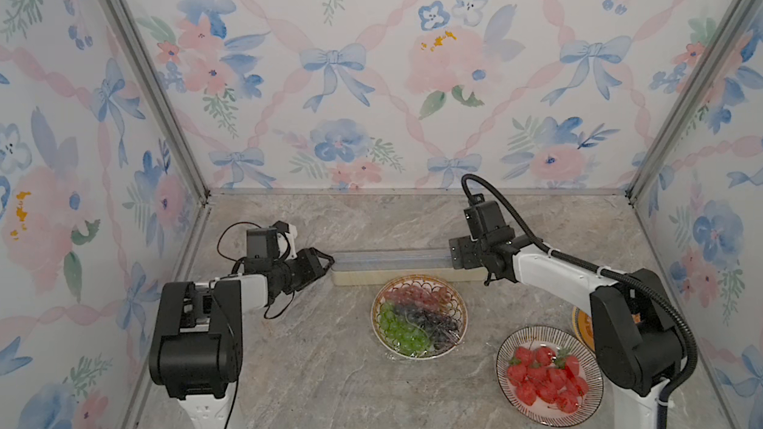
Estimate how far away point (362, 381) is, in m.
0.909
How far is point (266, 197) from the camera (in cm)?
123.0
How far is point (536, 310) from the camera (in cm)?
101.2
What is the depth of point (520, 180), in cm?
124.8
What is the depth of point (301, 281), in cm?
92.7
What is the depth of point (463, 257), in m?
0.934
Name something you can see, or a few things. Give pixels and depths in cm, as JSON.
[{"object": "plate of red strawberries", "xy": [550, 376], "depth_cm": 87.1}]
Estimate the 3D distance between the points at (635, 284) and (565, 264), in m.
0.119
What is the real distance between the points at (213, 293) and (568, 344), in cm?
70.0
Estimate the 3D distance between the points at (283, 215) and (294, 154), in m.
0.162
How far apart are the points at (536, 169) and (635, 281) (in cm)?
68.3
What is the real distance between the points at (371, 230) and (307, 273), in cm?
27.4
